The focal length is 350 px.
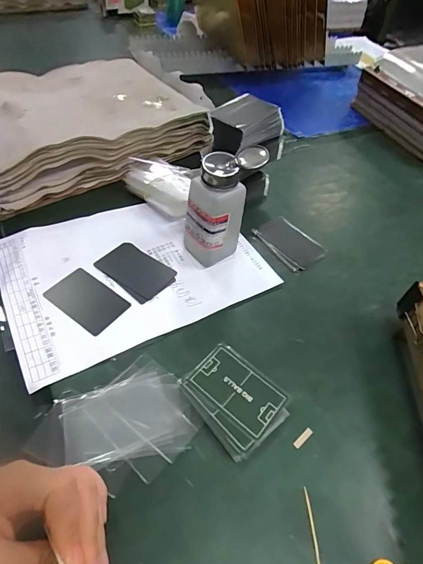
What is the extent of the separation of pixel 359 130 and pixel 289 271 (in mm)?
466

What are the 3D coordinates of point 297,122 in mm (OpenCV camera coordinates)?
(173, -319, 697)

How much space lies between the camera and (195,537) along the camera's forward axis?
264mm

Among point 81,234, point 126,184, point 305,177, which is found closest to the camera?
point 81,234

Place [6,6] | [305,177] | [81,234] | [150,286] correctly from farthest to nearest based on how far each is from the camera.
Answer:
1. [6,6]
2. [305,177]
3. [81,234]
4. [150,286]

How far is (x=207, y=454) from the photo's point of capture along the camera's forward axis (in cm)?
29.7

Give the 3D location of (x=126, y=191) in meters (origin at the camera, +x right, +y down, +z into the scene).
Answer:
(-0.126, -0.135, 0.515)

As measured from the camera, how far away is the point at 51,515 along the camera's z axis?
0.189 metres

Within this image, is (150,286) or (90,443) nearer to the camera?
(90,443)

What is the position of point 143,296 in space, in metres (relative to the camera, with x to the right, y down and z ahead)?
(-0.078, 0.017, 0.396)

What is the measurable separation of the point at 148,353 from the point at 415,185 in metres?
0.543

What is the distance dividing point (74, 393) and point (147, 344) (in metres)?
0.081

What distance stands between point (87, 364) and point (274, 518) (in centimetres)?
21.2

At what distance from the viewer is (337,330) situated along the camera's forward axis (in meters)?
0.387

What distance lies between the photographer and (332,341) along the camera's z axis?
0.377 meters

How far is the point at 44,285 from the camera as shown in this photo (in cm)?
39.3

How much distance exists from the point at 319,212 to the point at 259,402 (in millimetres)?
319

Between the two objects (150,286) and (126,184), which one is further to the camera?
(126,184)

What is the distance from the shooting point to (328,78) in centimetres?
88.5

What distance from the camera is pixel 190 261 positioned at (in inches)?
17.50

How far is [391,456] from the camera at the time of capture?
30.8cm

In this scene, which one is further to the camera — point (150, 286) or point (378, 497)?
point (150, 286)

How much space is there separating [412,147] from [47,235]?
0.661 meters
